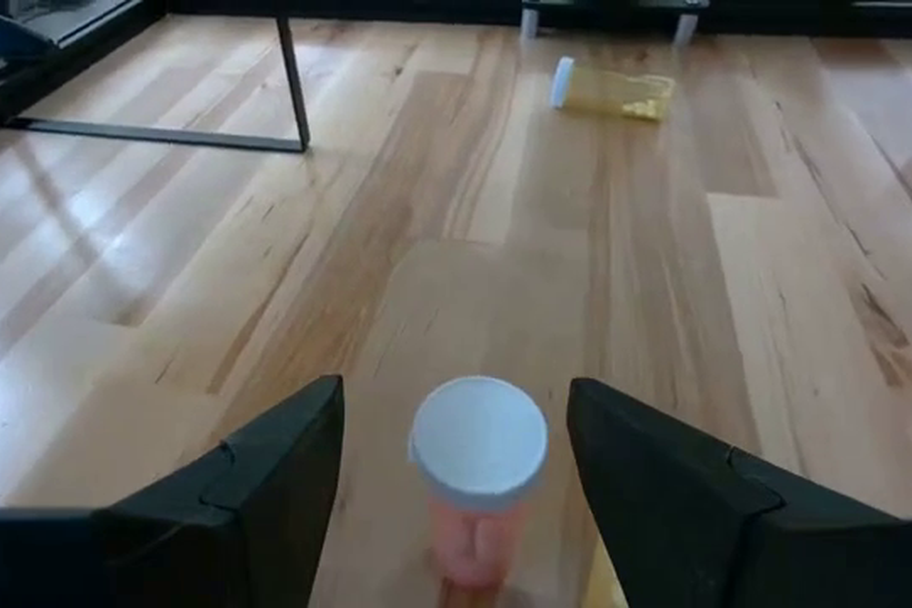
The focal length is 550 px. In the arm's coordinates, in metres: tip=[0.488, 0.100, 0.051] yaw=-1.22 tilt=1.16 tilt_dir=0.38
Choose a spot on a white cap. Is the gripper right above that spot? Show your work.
White cap: at (478, 433)
Going straight down, the gripper lands at: (467, 403)
Offset right in the picture ≈ 0.002 m
Offset up in the picture ≈ -0.007 m
Picture right, in the arm's axes = (cos(yaw), sin(yaw)) = (cos(-1.22), sin(-1.22)) = (0.344, -0.939)
Picture up, in the arm's axes = (-sin(yaw), cos(yaw)) = (0.939, 0.344)
Move = offset right * picture right + offset up * picture up = 0.002 * (0.344, -0.939) + (-0.007) * (0.939, 0.344) = (-0.006, -0.004) m
Target = tip + move = (0.488, 0.100) + (-0.006, -0.004) = (0.482, 0.096) m
Distance to move = sqrt((-0.006)^2 + (-0.004)^2) = 0.007 m
Lined up (within 0.02 m)? 0.007 < 0.02, so yes
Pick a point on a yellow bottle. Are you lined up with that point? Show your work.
Yellow bottle: at (591, 90)
Going straight down, the gripper lands at: (467, 403)
Offset right in the picture ≈ 0.086 m
Offset up in the picture ≈ 0.246 m
Picture right, in the arm's axes = (cos(yaw), sin(yaw)) = (cos(-1.22), sin(-1.22)) = (0.344, -0.939)
Picture up, in the arm's axes = (-sin(yaw), cos(yaw)) = (0.939, 0.344)
Move = offset right * picture right + offset up * picture up = 0.086 * (0.344, -0.939) + 0.246 * (0.939, 0.344) = (0.261, 0.004) m
Target = tip + move = (0.488, 0.100) + (0.261, 0.004) = (0.749, 0.104) m
Distance to move = sqrt(0.261^2 + 0.004^2) = 0.261 m
Lined up (within 0.02 m)? 0.261 >= 0.02, so no
